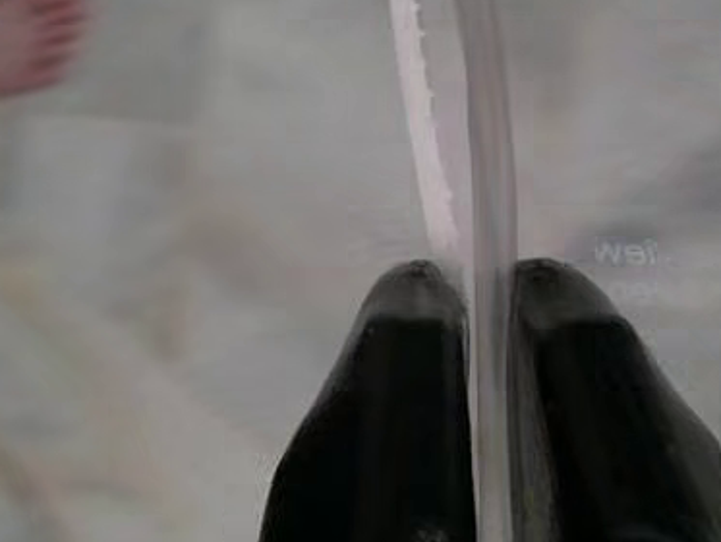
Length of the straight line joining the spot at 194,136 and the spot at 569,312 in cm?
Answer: Around 83.3 centimetres.
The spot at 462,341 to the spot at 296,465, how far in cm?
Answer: Around 2.2 centimetres.
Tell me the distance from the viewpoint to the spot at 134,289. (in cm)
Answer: Around 87.6 centimetres.
